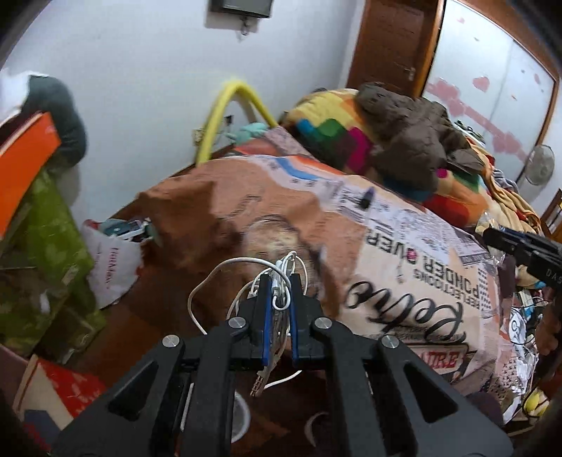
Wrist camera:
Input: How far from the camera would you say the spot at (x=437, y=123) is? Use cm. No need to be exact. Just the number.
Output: 50
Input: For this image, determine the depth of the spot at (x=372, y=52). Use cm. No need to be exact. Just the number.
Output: 186
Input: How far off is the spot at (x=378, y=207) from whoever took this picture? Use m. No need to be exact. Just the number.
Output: 0.47
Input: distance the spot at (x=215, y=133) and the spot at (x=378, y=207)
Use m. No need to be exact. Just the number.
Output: 0.96
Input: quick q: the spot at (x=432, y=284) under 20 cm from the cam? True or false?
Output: false
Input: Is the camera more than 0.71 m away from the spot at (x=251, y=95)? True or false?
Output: true
